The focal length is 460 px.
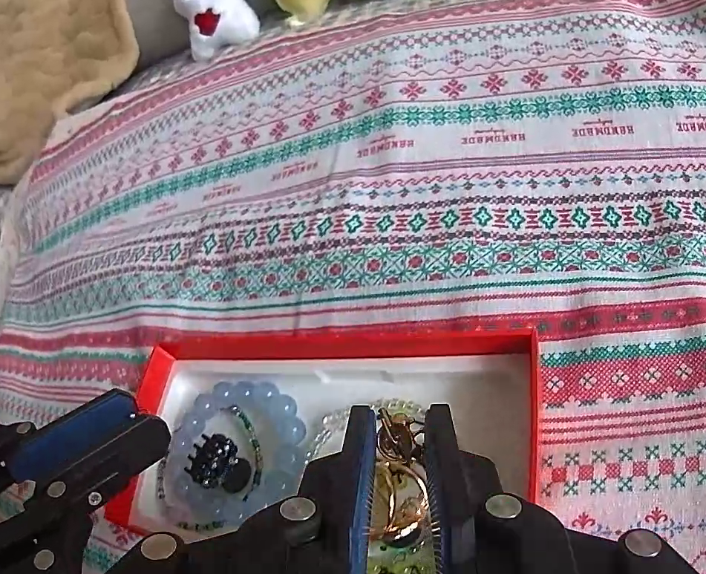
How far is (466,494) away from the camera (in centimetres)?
8.0

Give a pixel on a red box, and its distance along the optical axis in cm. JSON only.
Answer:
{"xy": [342, 347], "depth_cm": 17.6}

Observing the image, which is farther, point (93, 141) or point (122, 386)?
point (93, 141)

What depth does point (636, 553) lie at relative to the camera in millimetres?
56

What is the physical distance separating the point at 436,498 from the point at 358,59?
0.34 meters

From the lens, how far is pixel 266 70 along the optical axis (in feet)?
1.25

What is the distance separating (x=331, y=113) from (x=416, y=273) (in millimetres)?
174

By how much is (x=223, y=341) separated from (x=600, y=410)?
0.548ft

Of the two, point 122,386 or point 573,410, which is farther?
point 122,386

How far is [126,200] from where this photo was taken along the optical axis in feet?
1.37

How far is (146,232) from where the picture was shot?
0.35m

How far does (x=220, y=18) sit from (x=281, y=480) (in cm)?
58.2

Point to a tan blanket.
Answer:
(15, 48)

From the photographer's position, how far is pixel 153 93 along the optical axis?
1.491ft

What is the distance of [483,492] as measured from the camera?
0.264 feet

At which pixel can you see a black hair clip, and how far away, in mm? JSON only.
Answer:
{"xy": [216, 460], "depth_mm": 169}

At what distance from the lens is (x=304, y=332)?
0.24m

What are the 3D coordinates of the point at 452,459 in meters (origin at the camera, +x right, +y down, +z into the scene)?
(0.021, 0.037, 0.092)

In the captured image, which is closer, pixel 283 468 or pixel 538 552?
pixel 538 552

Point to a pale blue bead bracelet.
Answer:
(268, 405)

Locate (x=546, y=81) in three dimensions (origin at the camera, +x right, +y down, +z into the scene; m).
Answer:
(0.127, -0.142, 0.267)
